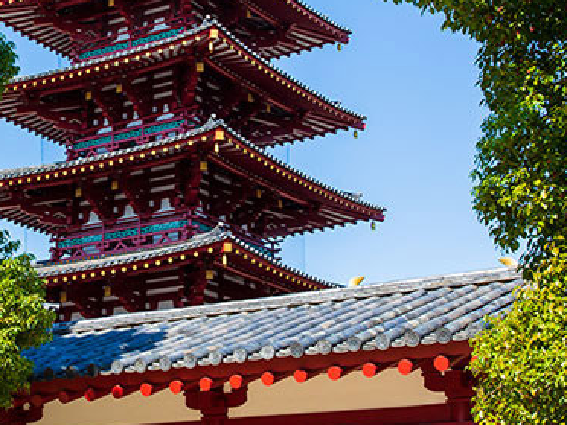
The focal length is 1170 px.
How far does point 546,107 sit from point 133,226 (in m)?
18.4

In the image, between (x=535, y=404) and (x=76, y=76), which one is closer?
(x=535, y=404)

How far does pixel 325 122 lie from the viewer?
30.6 m

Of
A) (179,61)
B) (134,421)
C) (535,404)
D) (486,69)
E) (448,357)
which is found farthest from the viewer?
(179,61)

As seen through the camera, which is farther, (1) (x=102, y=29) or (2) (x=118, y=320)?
(1) (x=102, y=29)

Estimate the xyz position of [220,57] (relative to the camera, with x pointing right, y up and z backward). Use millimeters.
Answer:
(-1423, 3501, -26240)

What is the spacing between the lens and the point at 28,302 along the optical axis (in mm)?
12371

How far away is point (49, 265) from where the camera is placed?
2659cm

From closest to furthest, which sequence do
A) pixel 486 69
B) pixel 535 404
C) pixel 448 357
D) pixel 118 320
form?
pixel 535 404 → pixel 486 69 → pixel 448 357 → pixel 118 320

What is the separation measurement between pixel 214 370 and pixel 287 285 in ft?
48.3

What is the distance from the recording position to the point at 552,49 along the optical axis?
31.2 feet

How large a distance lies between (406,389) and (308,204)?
663 inches

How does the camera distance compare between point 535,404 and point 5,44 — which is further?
point 5,44

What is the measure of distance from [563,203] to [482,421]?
5.63 feet

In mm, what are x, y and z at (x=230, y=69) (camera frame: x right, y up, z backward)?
(-1220, 3323, -27061)

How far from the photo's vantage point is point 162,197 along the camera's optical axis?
88.0ft

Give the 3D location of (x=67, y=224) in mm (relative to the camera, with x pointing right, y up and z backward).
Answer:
(-5204, -306, -27968)

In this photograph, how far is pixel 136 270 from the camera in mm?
25338

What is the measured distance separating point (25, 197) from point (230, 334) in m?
14.7

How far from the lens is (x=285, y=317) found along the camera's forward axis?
15.3 meters

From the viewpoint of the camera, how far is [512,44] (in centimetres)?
981

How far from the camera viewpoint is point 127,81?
27.1m

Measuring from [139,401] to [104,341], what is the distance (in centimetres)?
146
